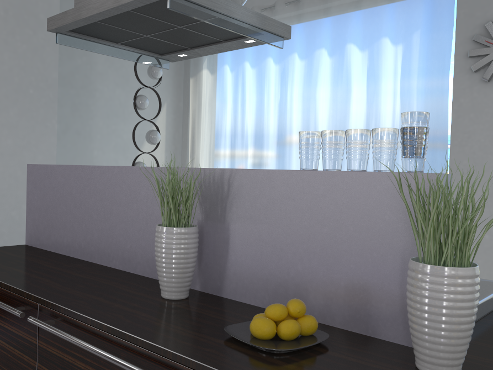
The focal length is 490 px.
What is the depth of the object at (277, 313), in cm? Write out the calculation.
Edges: (264, 312), (288, 312)
Physical size: about 6.1 cm
Size in pixels = 288 - 264 = 24 px
Distance from the camera = focal length * physical size / size in pixels = 490 * 6.1 / 24 = 124.5 cm
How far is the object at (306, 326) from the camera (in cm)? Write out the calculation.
Edges: (297, 321), (317, 321)
Physical size: about 5.2 cm
Size in pixels = 317 - 297 = 20 px
Distance from the camera = focal length * physical size / size in pixels = 490 * 5.2 / 20 = 127.4 cm
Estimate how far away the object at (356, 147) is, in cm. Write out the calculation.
Edges: (358, 128), (358, 171)
Physical size: about 12.2 cm
Size in pixels = 171 - 128 = 43 px
Distance from the camera = focal length * physical size / size in pixels = 490 * 12.2 / 43 = 139.0 cm
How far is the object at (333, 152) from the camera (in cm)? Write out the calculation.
Edges: (333, 129), (333, 170)
Physical size: about 12.2 cm
Size in pixels = 170 - 129 = 41 px
Distance from the camera = focal length * physical size / size in pixels = 490 * 12.2 / 41 = 145.8 cm
